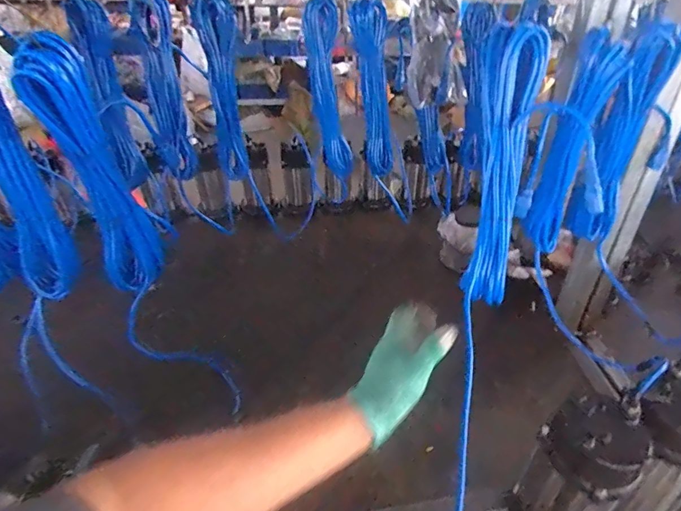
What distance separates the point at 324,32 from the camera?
854 millimetres

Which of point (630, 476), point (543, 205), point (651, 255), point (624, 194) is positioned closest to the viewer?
point (630, 476)

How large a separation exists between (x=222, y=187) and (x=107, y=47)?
1.774ft

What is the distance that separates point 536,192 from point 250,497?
1.885 feet

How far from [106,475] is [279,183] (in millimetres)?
1036

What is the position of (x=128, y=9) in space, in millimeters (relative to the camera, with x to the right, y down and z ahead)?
(-365, -431, 792)

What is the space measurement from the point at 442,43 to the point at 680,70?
426 mm

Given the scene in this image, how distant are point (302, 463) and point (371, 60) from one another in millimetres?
773

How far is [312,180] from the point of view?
1368 millimetres

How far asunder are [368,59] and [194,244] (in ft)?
2.525

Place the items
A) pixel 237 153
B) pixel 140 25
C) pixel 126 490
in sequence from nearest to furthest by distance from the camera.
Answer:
pixel 126 490 → pixel 140 25 → pixel 237 153

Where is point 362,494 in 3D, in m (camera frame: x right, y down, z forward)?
(0.041, 0.406, 0.734)

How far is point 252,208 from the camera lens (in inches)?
55.42

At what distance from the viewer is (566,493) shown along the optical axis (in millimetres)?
586

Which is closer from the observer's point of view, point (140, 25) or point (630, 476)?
point (630, 476)

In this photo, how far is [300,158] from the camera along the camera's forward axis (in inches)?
52.27

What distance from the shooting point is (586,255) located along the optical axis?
2.828ft

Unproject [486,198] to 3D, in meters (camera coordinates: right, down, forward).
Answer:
(0.199, -0.077, 0.556)

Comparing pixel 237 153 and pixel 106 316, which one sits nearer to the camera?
pixel 237 153

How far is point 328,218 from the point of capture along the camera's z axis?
143.0cm

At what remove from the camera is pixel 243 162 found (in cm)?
98.8

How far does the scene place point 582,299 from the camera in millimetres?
873

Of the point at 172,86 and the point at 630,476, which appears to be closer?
the point at 630,476
